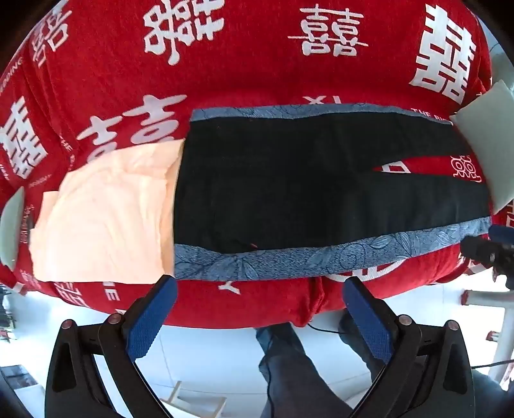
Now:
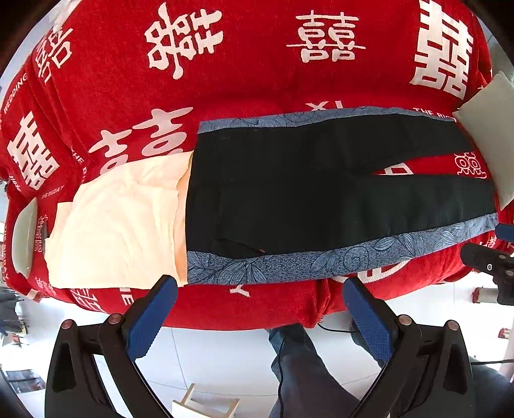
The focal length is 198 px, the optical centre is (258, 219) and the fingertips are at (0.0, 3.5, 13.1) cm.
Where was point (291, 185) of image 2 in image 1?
[287, 178]
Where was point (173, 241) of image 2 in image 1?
[160, 234]
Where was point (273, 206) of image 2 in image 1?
[267, 199]
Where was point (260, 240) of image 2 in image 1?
[253, 235]
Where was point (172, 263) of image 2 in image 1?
[158, 257]
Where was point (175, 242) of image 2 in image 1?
[162, 235]
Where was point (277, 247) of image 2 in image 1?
[271, 242]
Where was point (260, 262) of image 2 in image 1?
[252, 258]
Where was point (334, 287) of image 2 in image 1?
[329, 286]
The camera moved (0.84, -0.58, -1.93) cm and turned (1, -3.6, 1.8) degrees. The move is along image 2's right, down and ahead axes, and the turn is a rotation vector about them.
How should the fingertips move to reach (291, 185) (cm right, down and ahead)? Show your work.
Match in image 1: (287, 178)
Lens distortion: small
Corrected for the turn = (287, 178) rotated by (-1, 3.6, -1.8) degrees = (298, 180)
Parallax in x = 298 − 291 = 7 px, too small to triangulate
Depth ≈ 34.8 cm
Right of the camera = (x − centre x) × depth ÷ focal length = (291 − 258) × 34.8 ÷ 198 = 5.8 cm
Down from the camera = (y − centre y) × depth ÷ focal length = (185 − 219) × 34.8 ÷ 198 = -6.0 cm
From the fingertips = (right, down, depth) − fingertips = (5.8, -6.0, 34.8) − (0.0, 3.5, 13.1) = (5.8, -9.5, 21.7) cm
Between the fingers? no
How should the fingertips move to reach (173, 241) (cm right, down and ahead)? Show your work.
Match in image 1: (160, 234)
Lens distortion: small
Corrected for the turn = (160, 234) rotated by (-1, 3.6, -1.8) degrees = (175, 240)
Parallax in x = 175 − 173 = 2 px, too small to triangulate
Depth ≈ 33.9 cm
Right of the camera ≈ -15.7 cm
Down from the camera ≈ 4.2 cm
From the fingertips = (right, down, depth) − fingertips = (-15.7, 4.2, 33.9) − (0.0, 3.5, 13.1) = (-15.7, 0.7, 20.8) cm
Between the fingers? no
